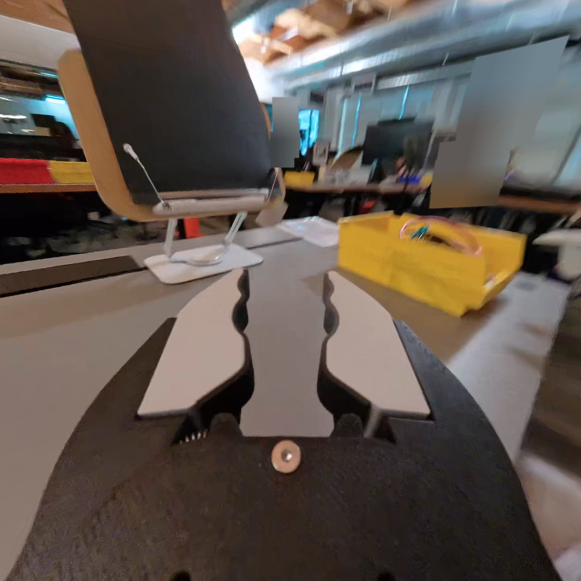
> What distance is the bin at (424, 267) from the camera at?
roughly 0.411 m
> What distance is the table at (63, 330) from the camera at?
roughly 0.316 m
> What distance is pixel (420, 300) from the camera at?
roughly 0.438 m
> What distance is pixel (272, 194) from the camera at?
roughly 0.515 m
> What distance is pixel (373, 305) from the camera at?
roughly 0.099 m
